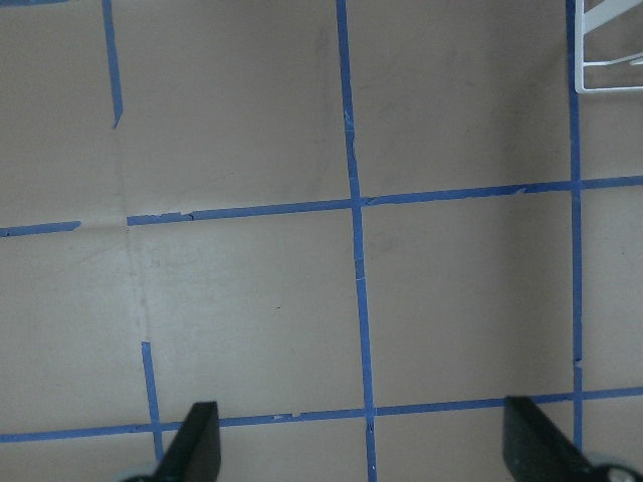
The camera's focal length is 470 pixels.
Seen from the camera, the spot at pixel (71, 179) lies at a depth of 19.8 inches.
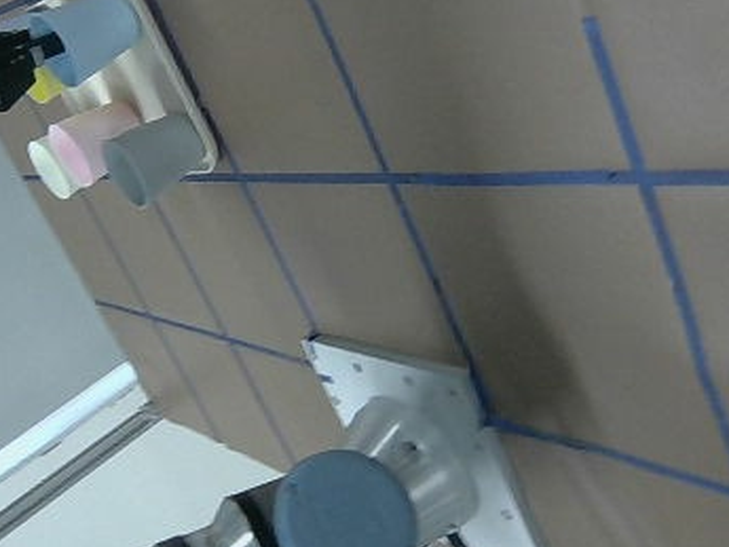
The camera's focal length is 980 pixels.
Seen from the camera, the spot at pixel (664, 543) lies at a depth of 30.6 inches.
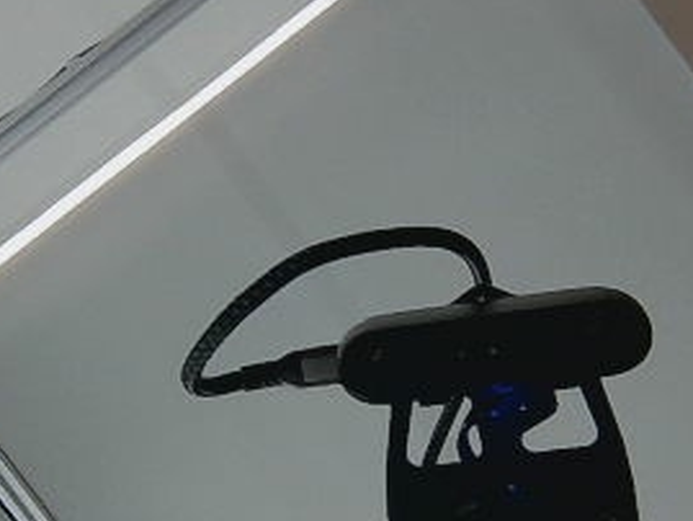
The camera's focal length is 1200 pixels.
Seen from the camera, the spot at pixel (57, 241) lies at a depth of 99.9 inches.
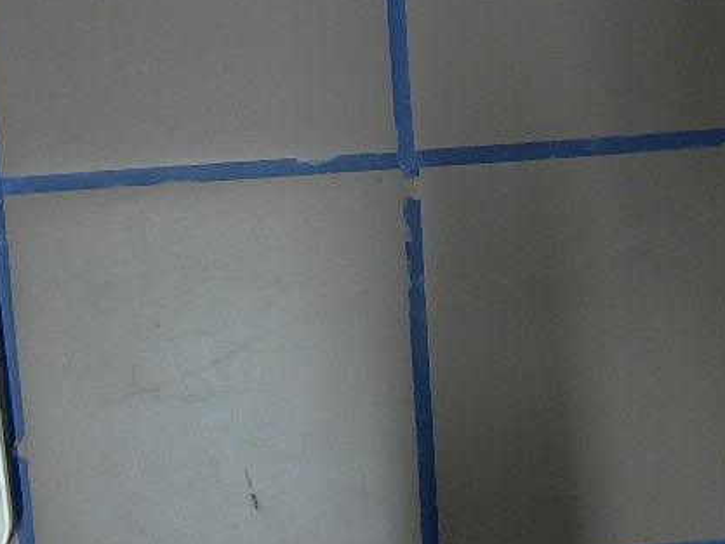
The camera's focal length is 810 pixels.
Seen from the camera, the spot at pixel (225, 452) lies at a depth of 18.6 inches.
